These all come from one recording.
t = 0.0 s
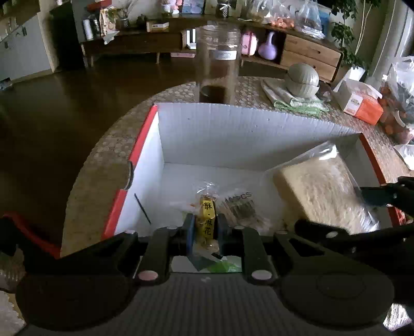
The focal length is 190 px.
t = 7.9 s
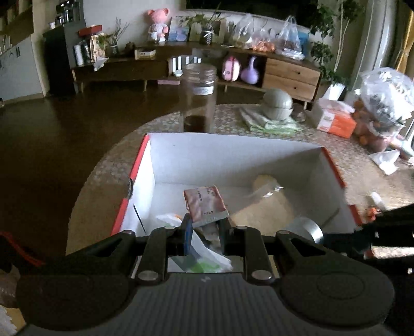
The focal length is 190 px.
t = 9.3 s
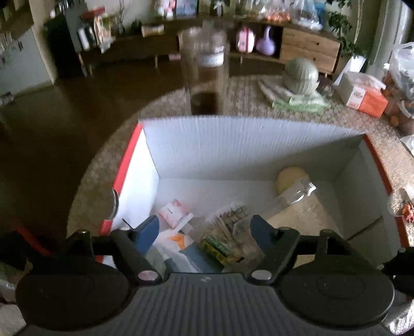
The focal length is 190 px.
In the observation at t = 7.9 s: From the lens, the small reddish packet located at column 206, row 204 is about 6 inches away.
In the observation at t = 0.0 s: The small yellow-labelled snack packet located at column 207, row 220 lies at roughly 5 inches from the camera.
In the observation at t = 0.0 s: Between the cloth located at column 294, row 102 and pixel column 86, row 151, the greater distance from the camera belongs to pixel column 86, row 151.
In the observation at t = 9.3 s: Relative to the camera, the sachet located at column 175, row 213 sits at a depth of 9 inches.
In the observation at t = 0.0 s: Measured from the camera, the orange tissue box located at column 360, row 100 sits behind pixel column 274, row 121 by 6 inches.
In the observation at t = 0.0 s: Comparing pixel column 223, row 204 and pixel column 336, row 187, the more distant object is pixel column 223, row 204.
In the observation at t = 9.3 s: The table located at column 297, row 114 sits 14 inches from the camera.
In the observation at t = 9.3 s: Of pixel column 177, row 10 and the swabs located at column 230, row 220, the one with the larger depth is pixel column 177, row 10.
